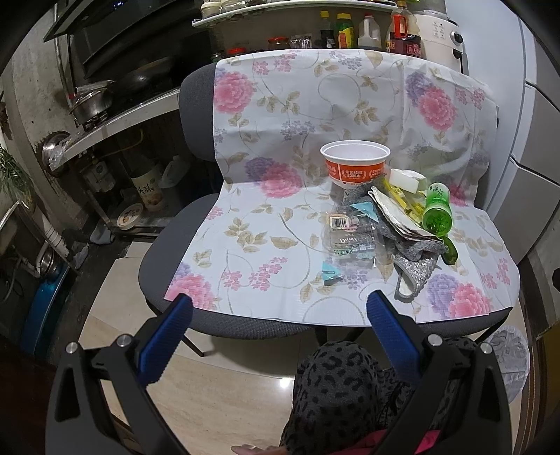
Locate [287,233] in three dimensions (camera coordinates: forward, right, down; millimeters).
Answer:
(418, 16, -5)

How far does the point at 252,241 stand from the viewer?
418 millimetres

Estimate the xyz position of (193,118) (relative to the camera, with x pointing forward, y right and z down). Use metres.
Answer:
(0.455, -0.218, -0.297)

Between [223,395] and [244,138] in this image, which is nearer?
[244,138]

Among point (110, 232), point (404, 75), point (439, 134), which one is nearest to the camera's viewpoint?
point (404, 75)

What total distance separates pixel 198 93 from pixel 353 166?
41.0 cm

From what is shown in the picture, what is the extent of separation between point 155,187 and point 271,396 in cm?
115.0

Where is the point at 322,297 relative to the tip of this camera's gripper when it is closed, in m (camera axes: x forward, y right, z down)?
(0.179, 0.065, 0.056)

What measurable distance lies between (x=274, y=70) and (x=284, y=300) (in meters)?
0.472

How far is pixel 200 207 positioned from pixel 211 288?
254mm

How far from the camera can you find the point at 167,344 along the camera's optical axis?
7.6 centimetres

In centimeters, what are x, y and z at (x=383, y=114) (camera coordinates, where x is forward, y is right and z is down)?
(38.6, 23.2, -27.3)

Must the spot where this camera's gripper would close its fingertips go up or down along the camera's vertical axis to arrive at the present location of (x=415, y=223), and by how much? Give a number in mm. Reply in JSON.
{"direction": "up", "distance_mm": 60}

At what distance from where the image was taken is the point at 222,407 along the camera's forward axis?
0.551 metres

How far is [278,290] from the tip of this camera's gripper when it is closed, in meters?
0.205

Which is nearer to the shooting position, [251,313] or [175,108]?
[251,313]

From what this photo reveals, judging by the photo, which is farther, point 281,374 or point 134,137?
point 134,137

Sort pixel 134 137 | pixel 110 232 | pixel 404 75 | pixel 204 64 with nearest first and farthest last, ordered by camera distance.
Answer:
pixel 404 75, pixel 204 64, pixel 134 137, pixel 110 232

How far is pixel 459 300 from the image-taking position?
260mm

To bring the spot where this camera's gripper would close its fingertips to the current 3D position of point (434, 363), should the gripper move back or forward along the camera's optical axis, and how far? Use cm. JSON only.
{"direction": "back", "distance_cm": 8.1}

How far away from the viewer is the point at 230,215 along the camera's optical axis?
19.28 inches

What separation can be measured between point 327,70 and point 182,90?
1.187ft

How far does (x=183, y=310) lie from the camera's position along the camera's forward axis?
96 mm

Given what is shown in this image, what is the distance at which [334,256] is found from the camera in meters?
0.354

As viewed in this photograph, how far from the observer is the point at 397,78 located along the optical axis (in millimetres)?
332

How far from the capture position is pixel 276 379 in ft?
2.025

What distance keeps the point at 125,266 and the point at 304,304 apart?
119.6cm
